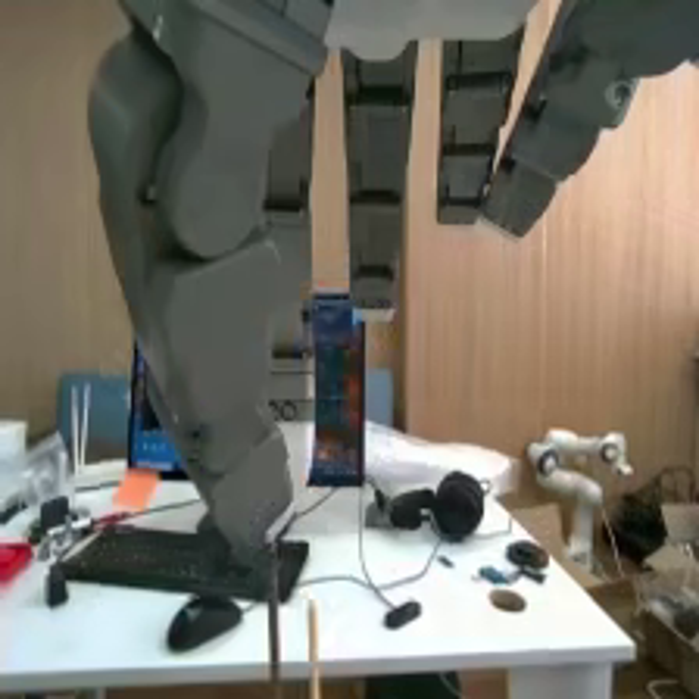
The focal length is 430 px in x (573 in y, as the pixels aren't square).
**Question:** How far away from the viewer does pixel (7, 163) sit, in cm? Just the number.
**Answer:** 253.4

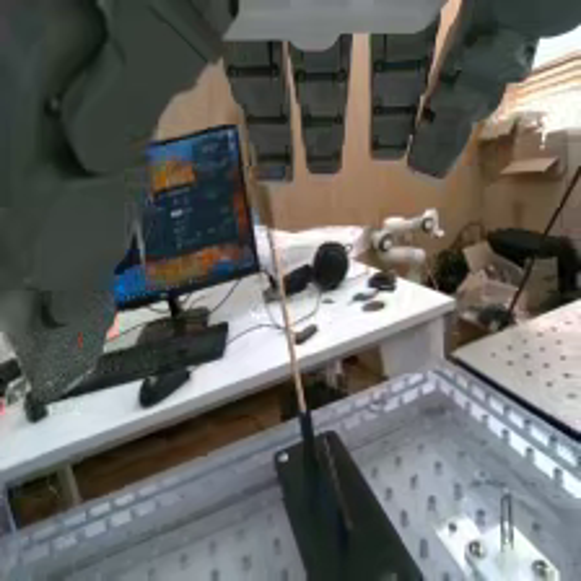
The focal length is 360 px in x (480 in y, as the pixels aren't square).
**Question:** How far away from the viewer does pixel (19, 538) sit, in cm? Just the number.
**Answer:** 34.8

